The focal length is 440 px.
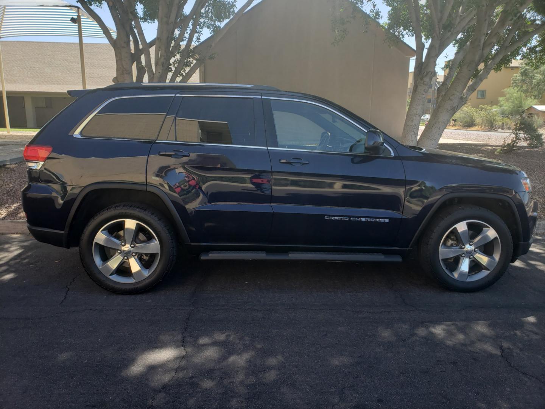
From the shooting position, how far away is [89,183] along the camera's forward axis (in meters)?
4.14

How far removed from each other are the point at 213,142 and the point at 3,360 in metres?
2.46

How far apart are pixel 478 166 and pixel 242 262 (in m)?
2.83

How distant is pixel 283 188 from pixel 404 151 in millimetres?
1277

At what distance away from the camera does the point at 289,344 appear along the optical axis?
345 cm

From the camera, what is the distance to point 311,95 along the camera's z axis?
4.57m

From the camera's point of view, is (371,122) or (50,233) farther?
(371,122)

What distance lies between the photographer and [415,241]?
14.4ft

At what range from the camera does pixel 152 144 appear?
4211 millimetres

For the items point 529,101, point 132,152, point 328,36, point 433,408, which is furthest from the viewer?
point 529,101

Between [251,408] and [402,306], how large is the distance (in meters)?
2.03

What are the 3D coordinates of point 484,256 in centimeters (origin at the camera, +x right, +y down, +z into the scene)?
(213, 53, 442)

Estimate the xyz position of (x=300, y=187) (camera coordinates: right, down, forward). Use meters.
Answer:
(0.26, -0.16, 4.17)

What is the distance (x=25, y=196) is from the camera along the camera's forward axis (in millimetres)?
4223

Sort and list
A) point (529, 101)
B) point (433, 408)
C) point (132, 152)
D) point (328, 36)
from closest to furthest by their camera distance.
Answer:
point (433, 408), point (132, 152), point (328, 36), point (529, 101)

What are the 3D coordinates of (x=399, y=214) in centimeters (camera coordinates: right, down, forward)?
(124, 9, 428)

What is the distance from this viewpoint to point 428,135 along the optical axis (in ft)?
35.4

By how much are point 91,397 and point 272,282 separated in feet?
7.52

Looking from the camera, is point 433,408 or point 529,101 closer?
point 433,408

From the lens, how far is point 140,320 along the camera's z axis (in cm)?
379

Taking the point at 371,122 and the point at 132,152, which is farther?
the point at 371,122

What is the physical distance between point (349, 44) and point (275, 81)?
3353 mm

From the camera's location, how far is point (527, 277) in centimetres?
500
